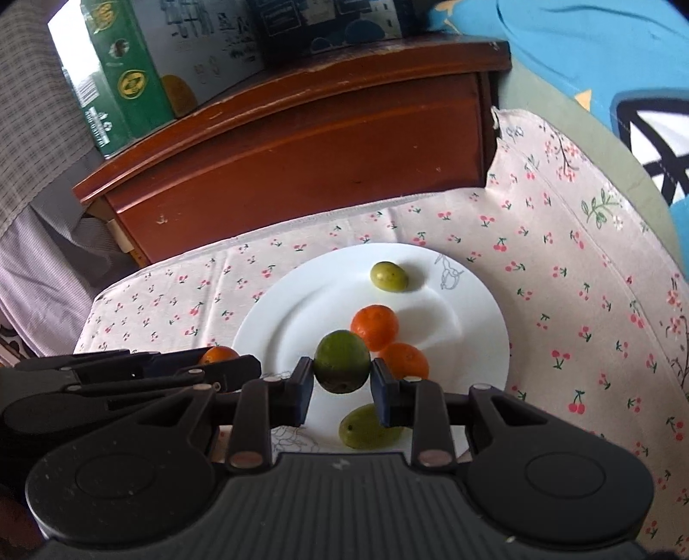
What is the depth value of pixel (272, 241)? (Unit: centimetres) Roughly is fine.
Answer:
The distance between the lens and pixel (272, 241) is 35 centimetres.
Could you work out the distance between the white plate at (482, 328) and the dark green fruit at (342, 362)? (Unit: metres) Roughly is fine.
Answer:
The dark green fruit at (342, 362) lies at a distance from the white plate at (482, 328) of about 0.12 metres.
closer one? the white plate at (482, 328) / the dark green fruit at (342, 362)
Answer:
Of the dark green fruit at (342, 362) and the white plate at (482, 328), the one nearer the lens is the dark green fruit.
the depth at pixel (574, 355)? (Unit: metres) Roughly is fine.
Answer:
The camera is separated from pixel (574, 355) by 0.18 metres.
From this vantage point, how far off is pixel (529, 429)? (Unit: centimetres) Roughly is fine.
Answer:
The distance from the camera to pixel (529, 429) is 6 centimetres.
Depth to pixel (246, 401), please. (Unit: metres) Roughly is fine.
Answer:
The depth of pixel (246, 401) is 0.08 metres.
